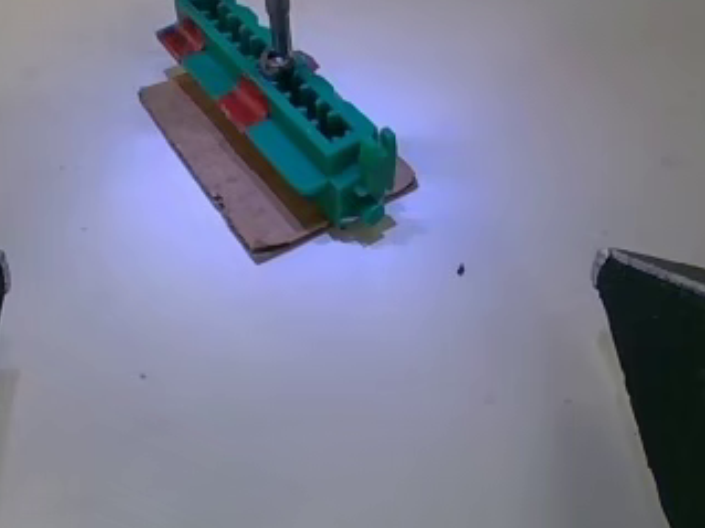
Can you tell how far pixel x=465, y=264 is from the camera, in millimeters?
126
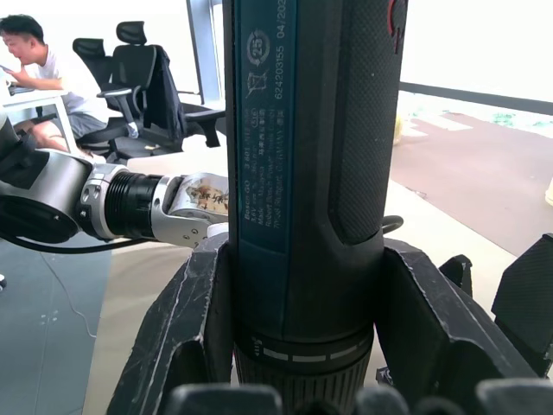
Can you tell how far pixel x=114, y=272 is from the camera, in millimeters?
340
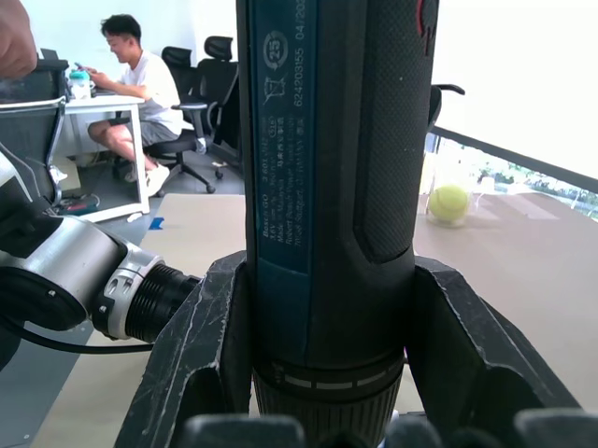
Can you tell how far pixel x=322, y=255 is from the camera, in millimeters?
67
